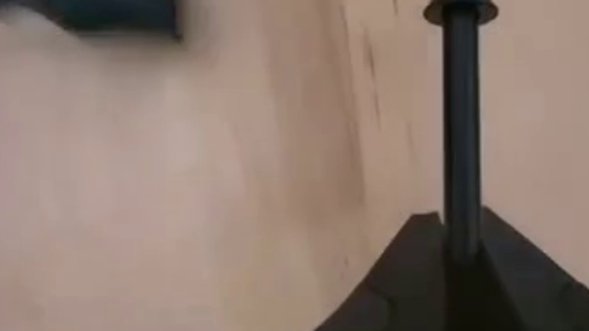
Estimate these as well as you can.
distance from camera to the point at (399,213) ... 6.9 in
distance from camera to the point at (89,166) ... 7.1 in
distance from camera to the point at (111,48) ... 7.1 in
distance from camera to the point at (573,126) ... 6.9 in
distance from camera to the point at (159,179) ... 7.0 in
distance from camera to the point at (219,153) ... 7.0 in
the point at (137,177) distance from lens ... 7.0 in
